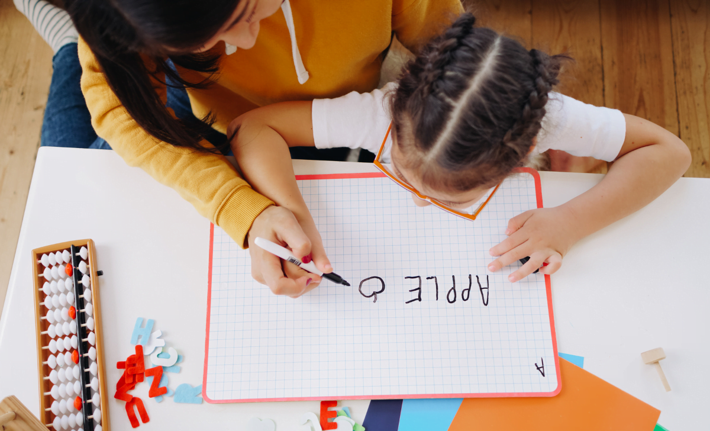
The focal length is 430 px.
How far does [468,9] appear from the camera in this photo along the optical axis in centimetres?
75

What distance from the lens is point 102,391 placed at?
588 mm

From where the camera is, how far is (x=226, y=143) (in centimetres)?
70

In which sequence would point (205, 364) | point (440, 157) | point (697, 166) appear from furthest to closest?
1. point (697, 166)
2. point (205, 364)
3. point (440, 157)

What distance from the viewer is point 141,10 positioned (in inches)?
14.9

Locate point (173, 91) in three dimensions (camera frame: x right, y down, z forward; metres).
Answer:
(-0.37, -0.25, 0.87)

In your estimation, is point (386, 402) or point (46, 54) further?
point (46, 54)

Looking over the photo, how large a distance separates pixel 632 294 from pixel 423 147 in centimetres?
38

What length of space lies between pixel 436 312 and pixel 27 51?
148cm

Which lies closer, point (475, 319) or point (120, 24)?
point (120, 24)

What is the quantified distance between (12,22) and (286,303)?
1412mm

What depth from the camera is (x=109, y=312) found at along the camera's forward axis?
2.06 ft

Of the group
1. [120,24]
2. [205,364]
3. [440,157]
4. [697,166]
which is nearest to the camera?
[120,24]

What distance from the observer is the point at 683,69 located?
1.27 meters

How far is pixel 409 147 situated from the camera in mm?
547

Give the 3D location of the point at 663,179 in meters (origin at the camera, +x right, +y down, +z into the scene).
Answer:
(0.46, -0.05, 0.63)

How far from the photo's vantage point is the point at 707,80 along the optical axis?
1.25m

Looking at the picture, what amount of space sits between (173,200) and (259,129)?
18 cm

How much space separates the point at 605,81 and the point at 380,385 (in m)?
1.19

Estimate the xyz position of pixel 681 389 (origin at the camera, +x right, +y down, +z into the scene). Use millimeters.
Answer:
(433, 231, 569)

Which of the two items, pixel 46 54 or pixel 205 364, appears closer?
pixel 205 364

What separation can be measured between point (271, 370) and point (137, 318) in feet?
0.70

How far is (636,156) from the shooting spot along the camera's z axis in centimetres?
65
